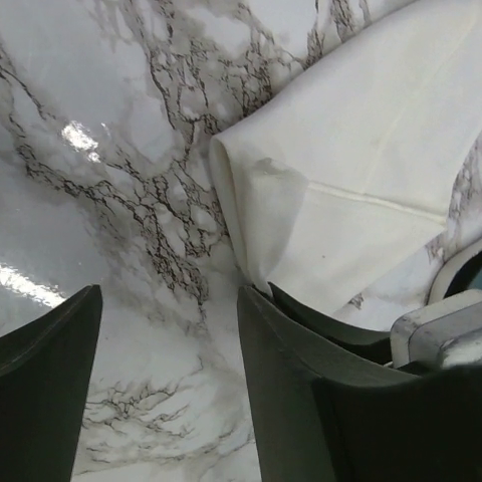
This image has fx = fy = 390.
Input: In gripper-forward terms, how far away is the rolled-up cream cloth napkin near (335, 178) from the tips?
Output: approx. 145mm
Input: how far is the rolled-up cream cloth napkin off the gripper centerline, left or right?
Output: right: 119mm
